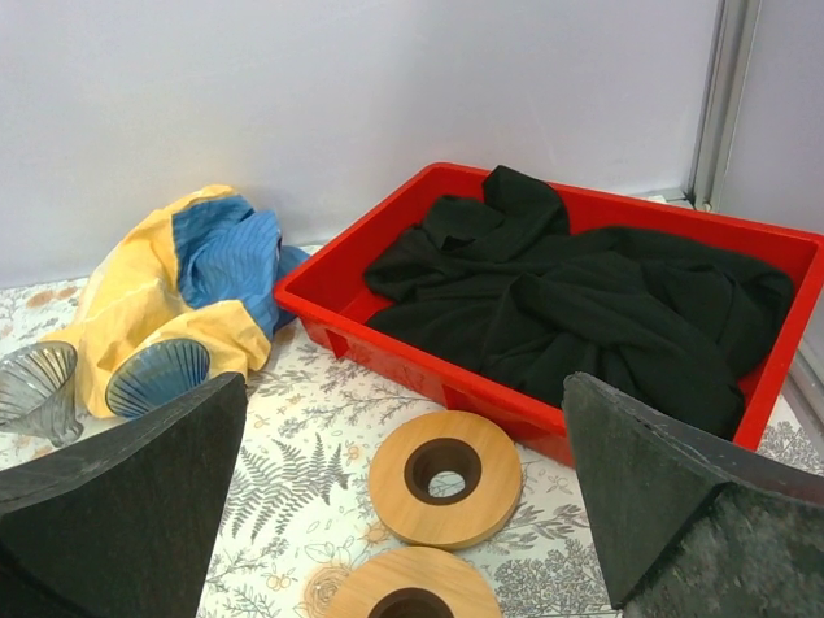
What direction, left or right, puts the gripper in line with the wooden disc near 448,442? right
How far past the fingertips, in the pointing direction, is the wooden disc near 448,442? 134 millimetres
